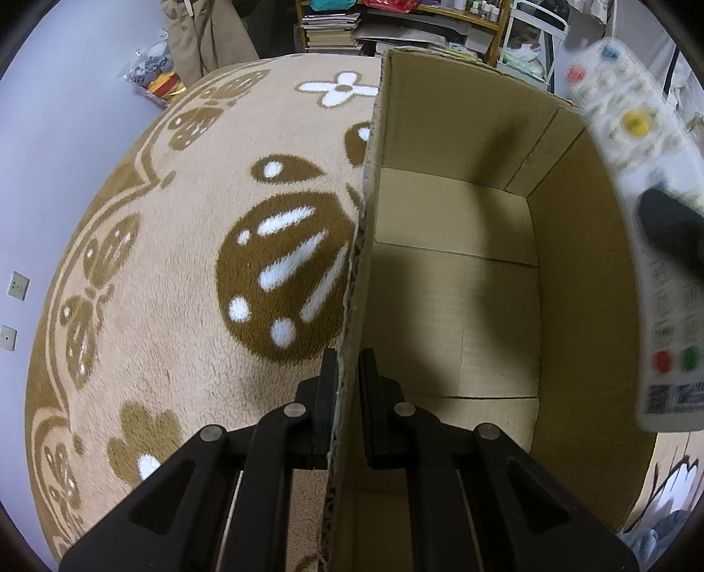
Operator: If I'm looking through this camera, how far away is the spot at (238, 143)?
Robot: From where the picture was taken, the spot at (238, 143) is about 9.1in away.
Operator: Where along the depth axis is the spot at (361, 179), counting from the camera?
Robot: The range from the camera to the spot at (361, 179) is 8.0in.
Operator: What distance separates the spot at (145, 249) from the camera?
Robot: Relative to the camera, the spot at (145, 249) sits at a depth of 7.7in.
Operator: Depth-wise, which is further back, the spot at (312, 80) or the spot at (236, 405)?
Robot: Of the spot at (312, 80) and the spot at (236, 405), the one sitting further away is the spot at (312, 80).
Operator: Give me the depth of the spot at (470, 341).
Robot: The scene depth at the spot at (470, 341) is 6.4in.
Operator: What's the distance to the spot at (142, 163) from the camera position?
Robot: The distance from the camera to the spot at (142, 163) comes out to 9.8in.
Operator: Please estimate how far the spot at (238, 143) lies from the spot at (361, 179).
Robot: The distance from the spot at (238, 143) to the spot at (361, 179) is 5.4in.
